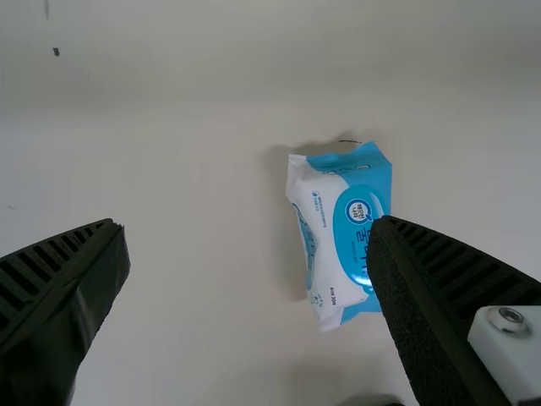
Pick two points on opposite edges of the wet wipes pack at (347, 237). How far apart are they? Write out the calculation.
Physical size ≈ 13.3 cm
Edge pixels: (334, 153), (360, 311)
Size in the image = √((360 - 334)² + (311 - 153)²) = 160 px
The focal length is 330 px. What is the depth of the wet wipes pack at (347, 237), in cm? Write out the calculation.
Distance = focal length · physical size / size in the image = 330 · 13.3 / 160 = 27.4 cm
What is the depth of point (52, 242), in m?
0.095
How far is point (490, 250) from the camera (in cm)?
33.7
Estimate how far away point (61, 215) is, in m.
0.258
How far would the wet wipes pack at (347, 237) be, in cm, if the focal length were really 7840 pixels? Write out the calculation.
Distance = focal length · physical size / size in the image = 7840 · 13.3 / 160 = 651.7 cm
